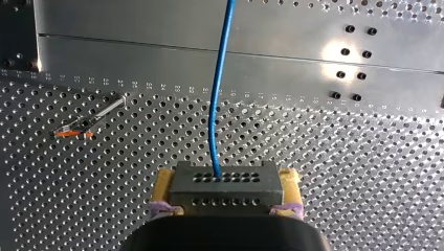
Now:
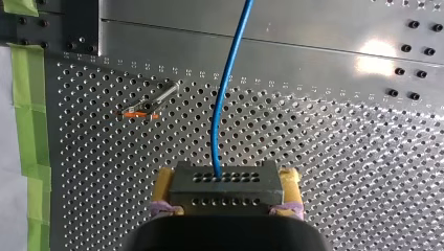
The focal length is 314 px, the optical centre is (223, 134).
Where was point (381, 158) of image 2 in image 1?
[330, 158]
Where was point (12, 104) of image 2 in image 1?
out of view
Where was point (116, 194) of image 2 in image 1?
[70, 212]
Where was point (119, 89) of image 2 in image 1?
[64, 105]
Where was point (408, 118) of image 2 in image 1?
[353, 119]
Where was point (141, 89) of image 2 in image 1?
[87, 103]
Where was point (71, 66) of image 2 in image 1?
[11, 84]
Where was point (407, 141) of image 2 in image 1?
[354, 141]
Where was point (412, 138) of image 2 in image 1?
[358, 138]
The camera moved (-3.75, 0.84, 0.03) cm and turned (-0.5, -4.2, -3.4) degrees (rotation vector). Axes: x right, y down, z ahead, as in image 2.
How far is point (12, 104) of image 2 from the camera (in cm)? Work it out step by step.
Same point in image 1: out of view, so can't triangulate
Depth by eye ≈ 48.8 cm
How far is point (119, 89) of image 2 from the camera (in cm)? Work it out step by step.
Same point in image 1: (64, 105)
Lens distortion: small
Corrected for the turn = (64, 105) rotated by (0.5, 4.2, 3.4) degrees = (94, 95)
Shift in x = 94 - 119 = -25 px
Pixels from centre = 94 - 223 = -129 px
Depth = (focal length × move right - pixels from centre × move ahead) / shift = (314 × (-3.75) - (-129) × 0.03) / (-25) = (-1177.5 - (-3.87)) / (-25) = -1173.63 / (-25) = 46.9 cm
